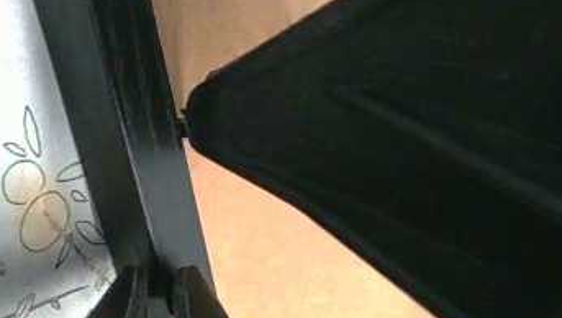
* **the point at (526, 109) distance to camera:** 0.103 m
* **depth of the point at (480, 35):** 0.103 m
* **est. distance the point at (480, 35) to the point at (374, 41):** 0.016 m
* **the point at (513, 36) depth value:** 0.101 m
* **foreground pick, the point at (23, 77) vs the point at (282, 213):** the point at (23, 77)
